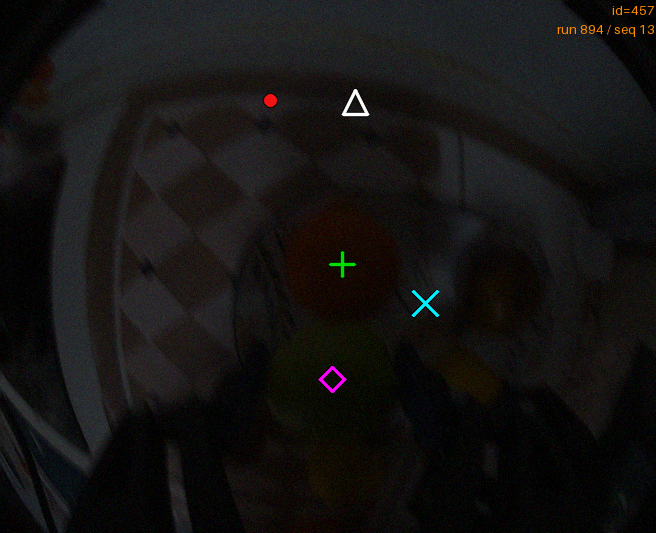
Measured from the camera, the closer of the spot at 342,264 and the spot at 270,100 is the spot at 342,264.
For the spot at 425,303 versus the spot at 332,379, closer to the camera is the spot at 332,379.
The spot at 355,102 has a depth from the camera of 170 millimeters.
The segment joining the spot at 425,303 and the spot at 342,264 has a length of 92 millimeters.
